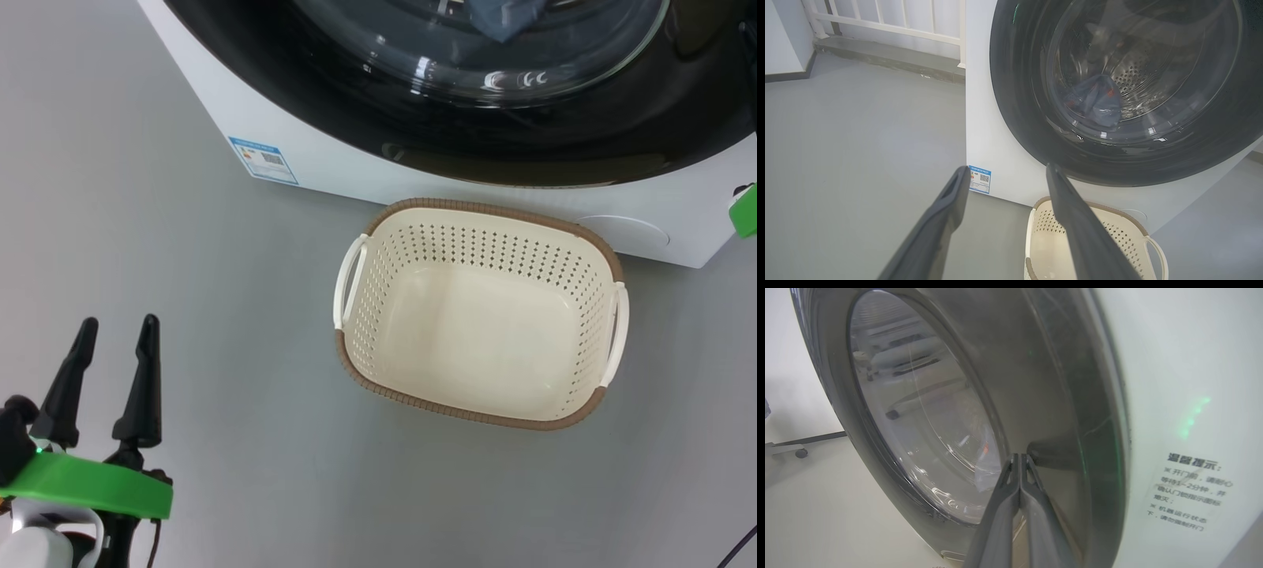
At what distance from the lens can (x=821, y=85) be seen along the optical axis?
86.5 centimetres

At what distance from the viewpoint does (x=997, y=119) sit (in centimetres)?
41.2

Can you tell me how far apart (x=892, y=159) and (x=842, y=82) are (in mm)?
623

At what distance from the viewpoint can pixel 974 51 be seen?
0.342m

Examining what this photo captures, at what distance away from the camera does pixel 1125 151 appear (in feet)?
1.212

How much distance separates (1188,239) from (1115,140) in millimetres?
479

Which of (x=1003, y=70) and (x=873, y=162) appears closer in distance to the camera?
(x=1003, y=70)

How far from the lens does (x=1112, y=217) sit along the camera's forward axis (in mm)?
473

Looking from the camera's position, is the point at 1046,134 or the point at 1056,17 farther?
the point at 1046,134

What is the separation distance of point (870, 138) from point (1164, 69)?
0.899 meters

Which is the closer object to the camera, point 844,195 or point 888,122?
point 844,195

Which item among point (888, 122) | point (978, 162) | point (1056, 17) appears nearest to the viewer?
point (1056, 17)

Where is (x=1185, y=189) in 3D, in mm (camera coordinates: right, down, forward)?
(390, 123, 416)

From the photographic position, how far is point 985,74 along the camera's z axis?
1.178 feet

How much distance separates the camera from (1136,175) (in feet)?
1.190

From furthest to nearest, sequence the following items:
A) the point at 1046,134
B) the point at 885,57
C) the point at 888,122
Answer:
the point at 885,57, the point at 888,122, the point at 1046,134

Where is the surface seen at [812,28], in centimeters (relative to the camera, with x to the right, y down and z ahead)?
(-117.5, -63.4, 101.0)

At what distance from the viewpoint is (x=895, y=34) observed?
1.084 m

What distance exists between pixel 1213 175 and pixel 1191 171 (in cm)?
11.0

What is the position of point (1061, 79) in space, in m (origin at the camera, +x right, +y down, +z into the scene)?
(0.092, -0.111, 0.370)

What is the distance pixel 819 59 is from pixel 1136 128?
1609 millimetres

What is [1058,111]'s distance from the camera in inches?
14.94

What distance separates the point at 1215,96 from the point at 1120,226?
1.149 feet
